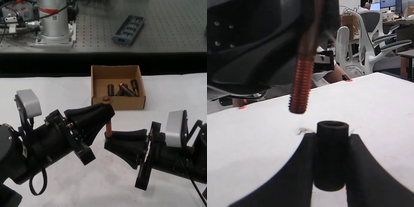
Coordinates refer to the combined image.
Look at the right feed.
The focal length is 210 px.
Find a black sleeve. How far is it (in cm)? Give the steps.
Location: (330, 153)
Edges: (327, 191), (334, 121)
Size in pixels = sqrt((334 - 327)^2 + (191 - 121)^2) = 70 px
True size ≈ 3.4 cm
Depth = focal length * true size / size in pixels = 210 * 3.4 / 70 = 10.2 cm
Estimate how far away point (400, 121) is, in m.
0.40
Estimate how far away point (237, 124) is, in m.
0.49
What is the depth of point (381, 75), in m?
0.73
